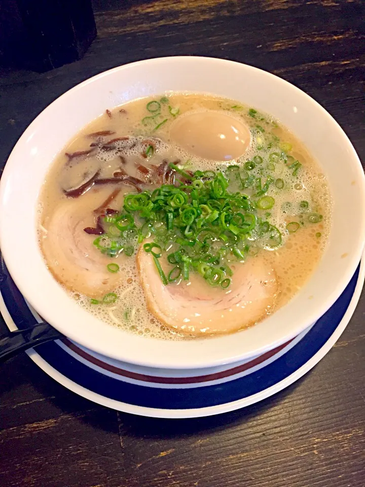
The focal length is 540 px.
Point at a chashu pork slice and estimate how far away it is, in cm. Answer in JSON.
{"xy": [209, 299], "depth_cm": 28.7}
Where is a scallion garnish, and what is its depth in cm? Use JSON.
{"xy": [192, 224], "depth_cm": 29.7}
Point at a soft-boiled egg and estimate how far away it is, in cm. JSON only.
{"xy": [211, 135], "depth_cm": 33.7}
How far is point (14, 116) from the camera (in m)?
0.397
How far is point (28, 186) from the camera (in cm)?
30.8
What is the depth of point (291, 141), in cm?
33.6
